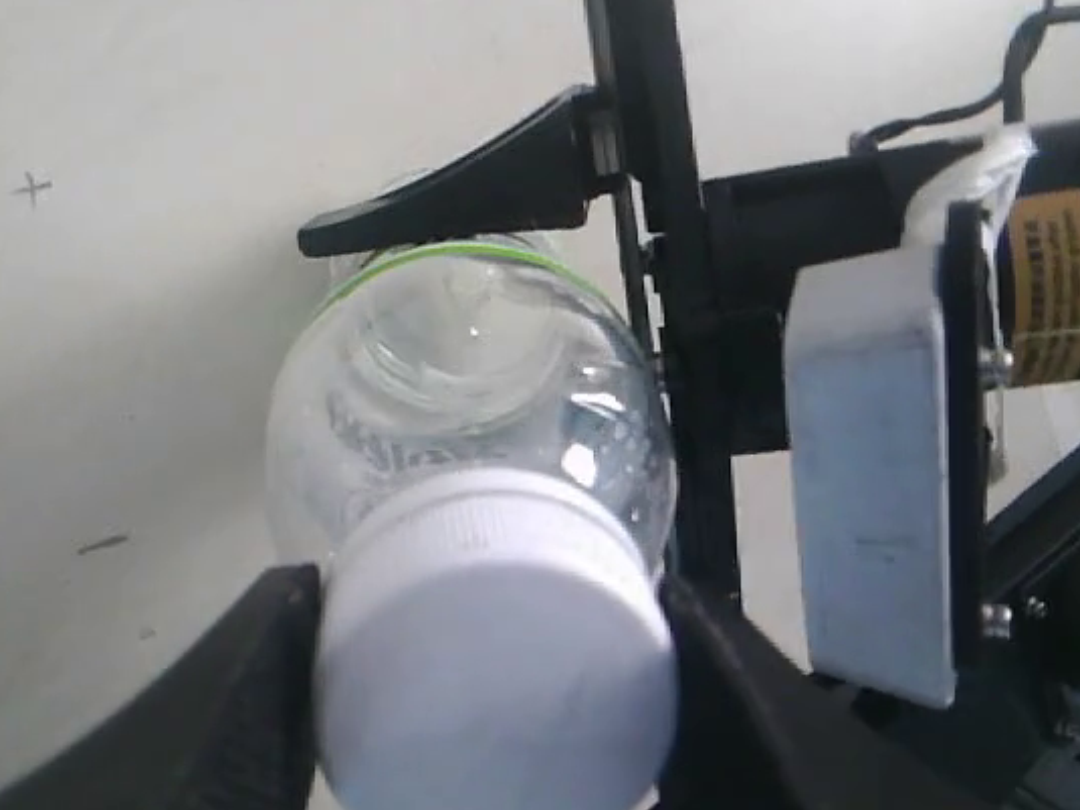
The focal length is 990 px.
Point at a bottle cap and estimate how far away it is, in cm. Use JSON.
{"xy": [447, 683], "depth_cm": 8.9}
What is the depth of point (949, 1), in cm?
43.3
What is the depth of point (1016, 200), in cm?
21.7
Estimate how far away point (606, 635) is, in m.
0.105
